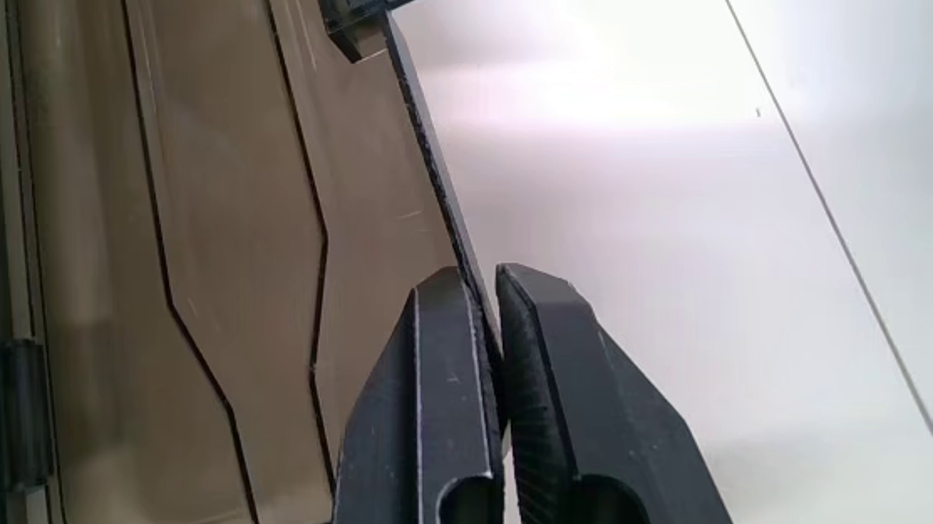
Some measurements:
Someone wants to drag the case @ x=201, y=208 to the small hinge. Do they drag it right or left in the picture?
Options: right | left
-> left
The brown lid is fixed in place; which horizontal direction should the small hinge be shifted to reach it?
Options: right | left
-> right
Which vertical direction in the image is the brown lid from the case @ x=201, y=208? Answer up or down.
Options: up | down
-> up
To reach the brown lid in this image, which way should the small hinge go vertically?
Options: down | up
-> up
